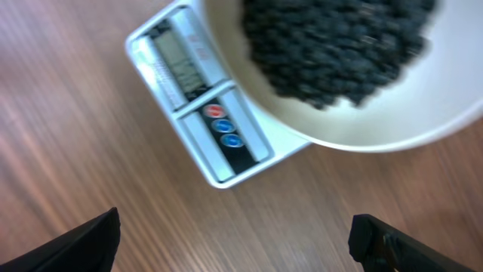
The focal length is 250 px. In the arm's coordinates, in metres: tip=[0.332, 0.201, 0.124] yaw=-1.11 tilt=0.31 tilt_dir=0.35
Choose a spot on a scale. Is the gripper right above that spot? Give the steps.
Scale: at (237, 140)
Going straight down, the gripper lands at: (235, 160)
Gap right in the image ≈ 0.002 m
Gap up in the image ≈ 0.017 m
Image right, in the arm's axes = (cos(yaw), sin(yaw)) = (cos(-1.11), sin(-1.11)) = (0.445, -0.896)
Image up, in the arm's axes = (-sin(yaw), cos(yaw)) = (0.896, 0.445)
Move = gap right × image right + gap up × image up = 0.002 × (0.445, -0.896) + 0.017 × (0.896, 0.445) = (0.016, 0.006) m
Target = tip + move = (0.332, 0.201) + (0.016, 0.006) = (0.348, 0.207) m
Length of the move = √(0.016² + 0.006²) = 0.017 m
Lined up (within 0.02 m)? 0.017 < 0.02, so yes
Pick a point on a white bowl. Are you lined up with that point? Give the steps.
White bowl: at (428, 105)
Going straight down, the gripper lands at: (235, 160)
Gap right in the image ≈ 0.110 m
Gap up in the image ≈ 0.047 m
Image right, in the arm's axes = (cos(yaw), sin(yaw)) = (cos(-1.11), sin(-1.11)) = (0.445, -0.896)
Image up, in the arm's axes = (-sin(yaw), cos(yaw)) = (0.896, 0.445)
Move = gap right × image right + gap up × image up = 0.110 × (0.445, -0.896) + 0.047 × (0.896, 0.445) = (0.091, -0.078) m
Target = tip + move = (0.332, 0.201) + (0.091, -0.078) = (0.423, 0.123) m
Length of the move = √(0.091² + (-0.078)²) = 0.120 m
Lined up (within 0.02 m)? 0.120 ≥ 0.02, so no
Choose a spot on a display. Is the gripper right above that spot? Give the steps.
Display: at (183, 70)
Going straight down, the gripper lands at: (235, 160)
Gap right in the image ≈ -0.041 m
Gap up in the image ≈ 0.074 m
Image right, in the arm's axes = (cos(yaw), sin(yaw)) = (cos(-1.11), sin(-1.11)) = (0.445, -0.896)
Image up, in the arm's axes = (-sin(yaw), cos(yaw)) = (0.896, 0.445)
Move = gap right × image right + gap up × image up = -0.041 × (0.445, -0.896) + 0.074 × (0.896, 0.445) = (0.048, 0.070) m
Target = tip + move = (0.332, 0.201) + (0.048, 0.070) = (0.380, 0.271) m
Length of the move = √(0.048² + 0.070²) = 0.085 m
Lined up (within 0.02 m)? 0.085 ≥ 0.02, so no
